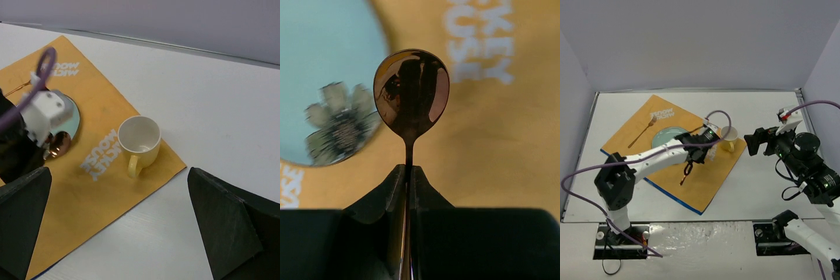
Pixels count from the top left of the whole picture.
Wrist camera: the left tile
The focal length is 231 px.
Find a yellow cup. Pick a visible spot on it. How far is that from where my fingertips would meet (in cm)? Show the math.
Where the fingertips would meet: pixel (117, 171), depth ≈ 14.9 cm
Yellow cup: pixel (140, 143), depth ≈ 50.8 cm
Forward = object depth − fingertip depth = 50.8 − 14.9 = 35.9 cm
Right of the fingertips ≈ 5.1 cm
Down from the fingertips ≈ -1.2 cm
Straight-line distance = √(forward² + right² + down²) = √(35.9² + 5.1² + (-1.2)²) = 36.3 cm
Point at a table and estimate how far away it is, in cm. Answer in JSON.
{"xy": [236, 105], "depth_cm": 54.4}
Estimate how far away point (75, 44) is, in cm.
72.5
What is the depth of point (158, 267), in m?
0.399
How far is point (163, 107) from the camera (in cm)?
56.6
